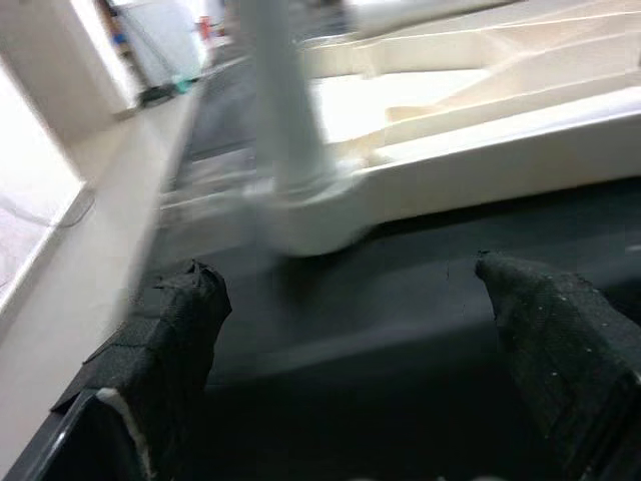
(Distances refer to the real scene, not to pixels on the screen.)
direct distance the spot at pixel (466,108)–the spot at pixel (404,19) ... 26.0 cm.
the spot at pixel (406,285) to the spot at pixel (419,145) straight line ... 9.1 cm.
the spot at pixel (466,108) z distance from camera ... 24.8 cm.
